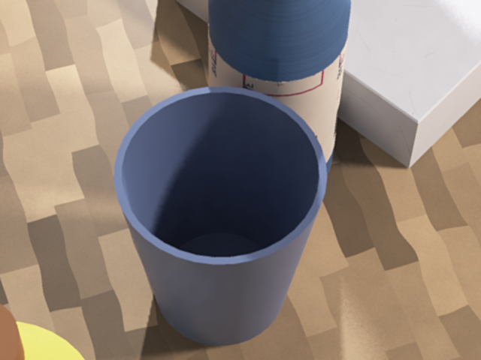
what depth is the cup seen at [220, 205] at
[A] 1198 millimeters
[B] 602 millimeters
B
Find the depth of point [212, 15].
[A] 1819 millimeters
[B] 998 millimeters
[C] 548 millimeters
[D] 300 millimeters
C
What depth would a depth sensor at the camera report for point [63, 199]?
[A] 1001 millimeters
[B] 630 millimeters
B
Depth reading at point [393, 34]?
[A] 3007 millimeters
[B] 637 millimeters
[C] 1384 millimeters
B
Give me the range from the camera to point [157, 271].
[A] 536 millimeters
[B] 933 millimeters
A
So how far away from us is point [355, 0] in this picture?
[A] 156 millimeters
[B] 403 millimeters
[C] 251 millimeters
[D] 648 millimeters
D
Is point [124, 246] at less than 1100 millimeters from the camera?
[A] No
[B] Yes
B
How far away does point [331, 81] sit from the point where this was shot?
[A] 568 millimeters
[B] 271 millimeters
A
